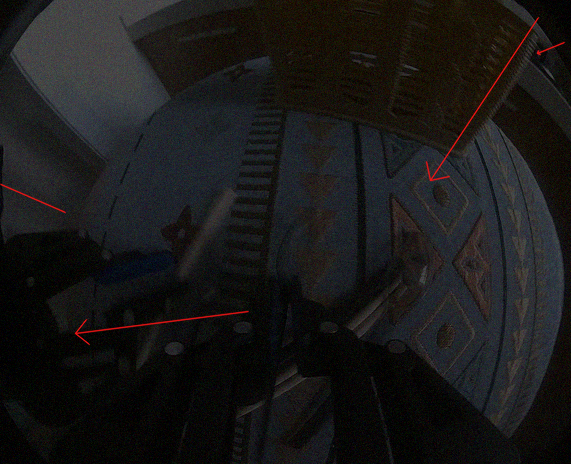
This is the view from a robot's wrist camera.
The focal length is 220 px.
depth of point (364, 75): 4.4 inches.
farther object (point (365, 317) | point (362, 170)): Point (362, 170).
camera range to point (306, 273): 4.7 inches.
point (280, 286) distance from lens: 4.7 inches.
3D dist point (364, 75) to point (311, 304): 5.7 inches.
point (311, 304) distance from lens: 4.0 inches.
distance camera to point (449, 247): 4.4 inches.
